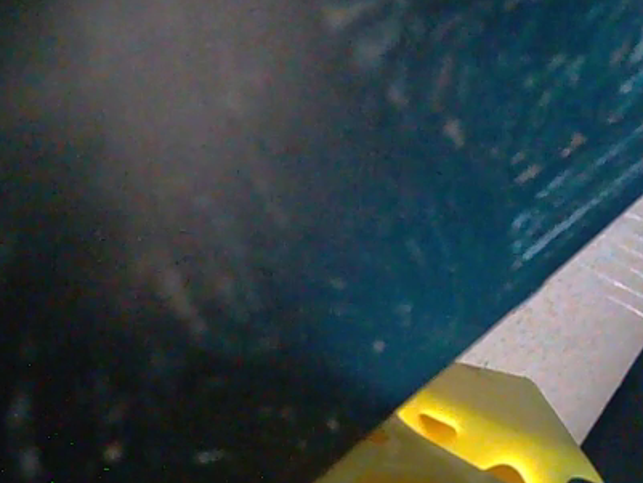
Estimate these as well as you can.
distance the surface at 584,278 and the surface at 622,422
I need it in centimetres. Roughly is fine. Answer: 38 centimetres
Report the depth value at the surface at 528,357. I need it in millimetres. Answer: 375 millimetres
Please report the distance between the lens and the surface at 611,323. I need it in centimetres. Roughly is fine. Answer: 48 centimetres
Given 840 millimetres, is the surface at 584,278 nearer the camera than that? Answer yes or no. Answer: Yes
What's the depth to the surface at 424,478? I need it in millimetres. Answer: 70 millimetres
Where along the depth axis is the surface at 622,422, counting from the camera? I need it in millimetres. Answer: 675 millimetres
